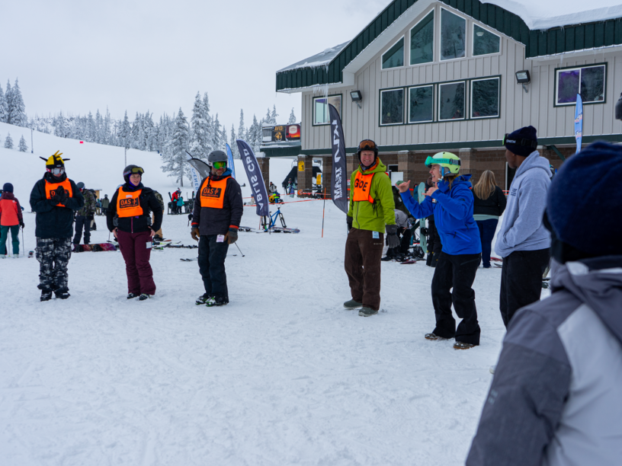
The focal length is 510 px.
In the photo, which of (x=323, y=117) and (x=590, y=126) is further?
(x=323, y=117)

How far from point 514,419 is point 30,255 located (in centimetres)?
1316

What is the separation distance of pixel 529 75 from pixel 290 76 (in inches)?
397

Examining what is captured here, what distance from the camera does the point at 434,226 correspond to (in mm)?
9409

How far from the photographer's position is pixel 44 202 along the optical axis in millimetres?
6964

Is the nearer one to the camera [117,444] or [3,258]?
[117,444]

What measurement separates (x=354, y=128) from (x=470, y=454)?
21.8 m

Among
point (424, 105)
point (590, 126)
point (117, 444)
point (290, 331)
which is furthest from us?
point (424, 105)

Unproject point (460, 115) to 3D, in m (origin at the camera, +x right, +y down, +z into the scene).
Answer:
(5.76, -4.53, 19.70)

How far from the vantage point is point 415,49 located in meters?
20.6

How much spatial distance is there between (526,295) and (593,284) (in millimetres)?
2766

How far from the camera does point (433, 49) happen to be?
65.9 feet

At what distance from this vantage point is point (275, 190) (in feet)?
115

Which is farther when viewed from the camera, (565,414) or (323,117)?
(323,117)

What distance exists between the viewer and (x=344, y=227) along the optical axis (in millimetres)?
18574

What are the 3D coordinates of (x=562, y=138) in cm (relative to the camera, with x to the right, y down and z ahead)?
(873, -326, 1776)

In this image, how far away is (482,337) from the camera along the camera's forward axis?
4986mm

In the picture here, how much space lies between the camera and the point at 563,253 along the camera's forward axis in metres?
1.12

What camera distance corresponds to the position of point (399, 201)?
1089 centimetres

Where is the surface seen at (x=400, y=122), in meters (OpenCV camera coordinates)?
(3.71, -4.56, 21.17)

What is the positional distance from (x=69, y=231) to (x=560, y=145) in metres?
16.7

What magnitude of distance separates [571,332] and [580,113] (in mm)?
10515

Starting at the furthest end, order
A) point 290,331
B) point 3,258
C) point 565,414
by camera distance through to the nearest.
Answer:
point 3,258 → point 290,331 → point 565,414
